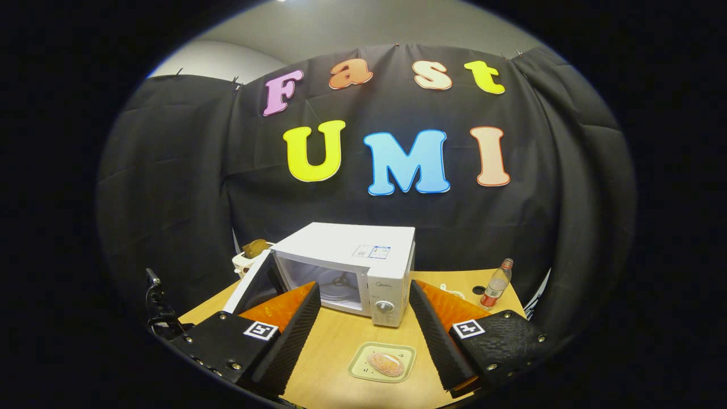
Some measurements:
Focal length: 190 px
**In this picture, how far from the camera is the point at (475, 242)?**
66.3 centimetres

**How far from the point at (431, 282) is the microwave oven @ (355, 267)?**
36.3 centimetres

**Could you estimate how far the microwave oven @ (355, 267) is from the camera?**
38.8 centimetres

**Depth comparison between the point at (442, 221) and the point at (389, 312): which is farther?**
The point at (442, 221)

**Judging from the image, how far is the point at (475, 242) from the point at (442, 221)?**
18.8 centimetres

